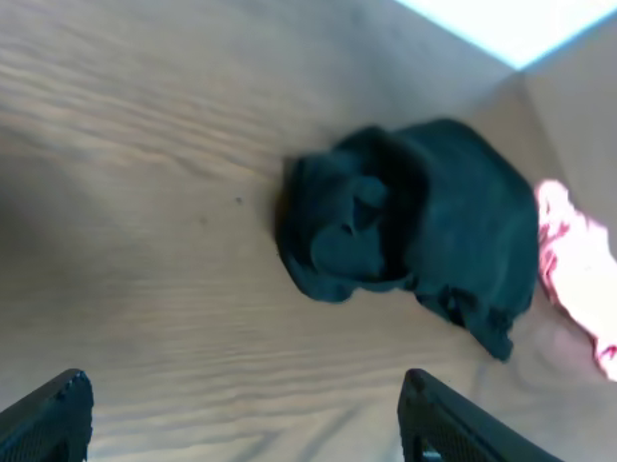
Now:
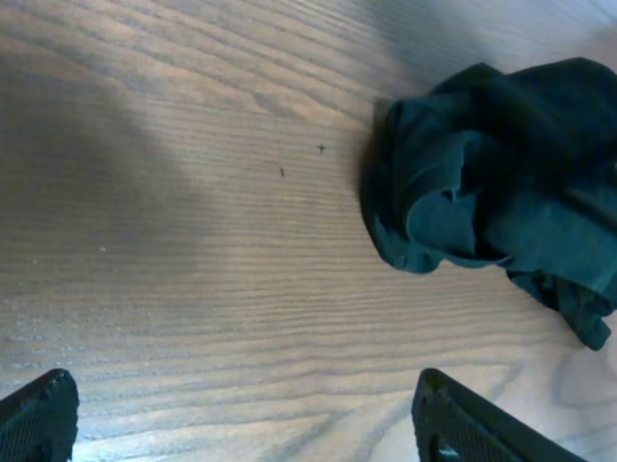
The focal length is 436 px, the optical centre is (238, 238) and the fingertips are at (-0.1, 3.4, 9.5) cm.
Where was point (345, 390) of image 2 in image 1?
[275, 412]
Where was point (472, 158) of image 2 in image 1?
[362, 199]
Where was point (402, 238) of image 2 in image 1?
[314, 271]
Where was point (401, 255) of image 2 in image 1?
[316, 287]
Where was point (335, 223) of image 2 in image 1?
[255, 263]
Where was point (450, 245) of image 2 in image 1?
[358, 272]
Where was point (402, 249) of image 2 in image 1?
[317, 281]
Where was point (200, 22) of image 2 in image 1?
[126, 103]
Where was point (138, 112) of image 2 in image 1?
[74, 179]
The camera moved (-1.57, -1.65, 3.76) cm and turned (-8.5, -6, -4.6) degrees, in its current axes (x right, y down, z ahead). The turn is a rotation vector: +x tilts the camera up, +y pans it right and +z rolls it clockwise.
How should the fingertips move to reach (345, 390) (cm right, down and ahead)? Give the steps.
In image 1: (275, 412)
Lens distortion: small
With the camera's turn undone = (275, 412) rotated by (8.5, 6, 4.6) degrees = (308, 346)
Shift in y = 346 - 390 = -44 px
Pixels from centre = 346 - 238 = 108 px
Depth = (focal length * move down - pixels from centre * move ahead) / shift = (436 * (-1.65) - 108 * 3.76) / (-44) = (-719.4 - 406.08) / (-44) = -1125.48 / (-44) = 25.6 cm
Right of the camera = (x - centre x) * depth / focal length = (345 - 238) * 25.6 / 436 = 6.3 cm
Down from the camera = (y - centre y) * depth / focal length = (390 - 238) * 25.6 / 436 = 8.9 cm
From the fingertips = (right, down, depth) - fingertips = (6.3, 8.9, 25.6) - (-0.1, 3.4, 9.5) = (6.4, 5.5, 16.1) cm
Would closing now pinch that exact spot? no
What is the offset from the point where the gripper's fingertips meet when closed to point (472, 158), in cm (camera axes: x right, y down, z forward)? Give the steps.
In image 1: (362, 199)
Lens distortion: small
With the camera's turn undone = (362, 199) rotated by (8.5, 6, 4.6) degrees = (422, 142)
Shift in x = 422 - 472 = -50 px
Pixels from centre = 422 - 238 = 184 px
Depth = (focal length * move right - pixels from centre * move ahead) / shift = (436 * (-1.57) - 184 * 3.76) / (-50) = (-684.52 - 691.84) / (-50) = -1376.36 / (-50) = 27.5 cm
Right of the camera: about 14.9 cm
Down from the camera: about -5.1 cm
From the fingertips = (right, down, depth) - fingertips = (14.9, -5.1, 27.5) - (-0.1, 3.4, 9.5) = (15.0, -8.5, 18.0) cm
Would closing now pinch that exact spot? no
